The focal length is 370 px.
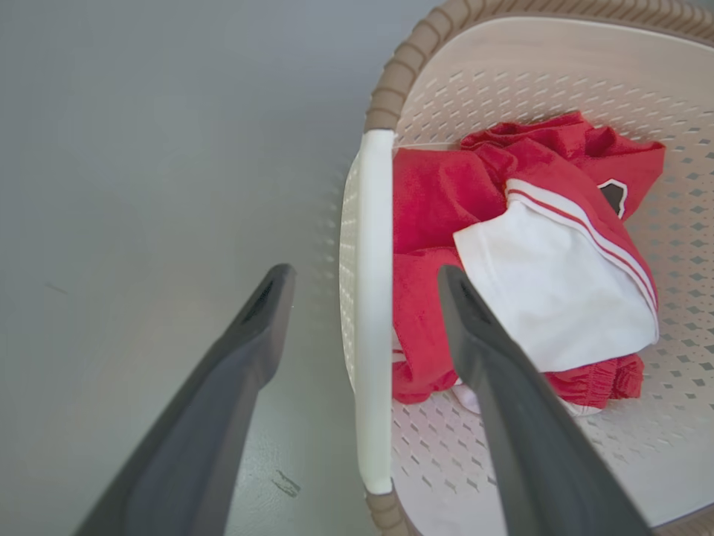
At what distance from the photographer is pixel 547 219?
0.605 feet

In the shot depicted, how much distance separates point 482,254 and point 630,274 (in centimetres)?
8.6

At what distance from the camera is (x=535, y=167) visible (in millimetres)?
185

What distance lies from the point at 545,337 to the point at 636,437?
0.087m

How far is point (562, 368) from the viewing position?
0.211 meters

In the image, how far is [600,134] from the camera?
19.7cm

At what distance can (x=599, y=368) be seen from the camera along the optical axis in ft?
0.696

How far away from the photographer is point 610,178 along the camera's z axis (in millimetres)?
206

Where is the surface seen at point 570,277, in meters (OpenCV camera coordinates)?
(0.113, 0.005, 0.192)

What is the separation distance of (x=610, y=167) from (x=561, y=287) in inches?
3.03

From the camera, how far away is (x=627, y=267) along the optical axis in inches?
7.66

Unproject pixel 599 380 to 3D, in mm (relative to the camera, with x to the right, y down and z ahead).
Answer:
(144, 67, 214)

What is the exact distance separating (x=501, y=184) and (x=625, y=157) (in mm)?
79

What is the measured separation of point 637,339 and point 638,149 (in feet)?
0.358

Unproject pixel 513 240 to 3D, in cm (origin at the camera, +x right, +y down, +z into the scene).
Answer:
(8.0, -1.4, 18.6)

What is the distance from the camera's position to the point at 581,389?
218 millimetres

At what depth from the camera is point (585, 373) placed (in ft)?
0.703
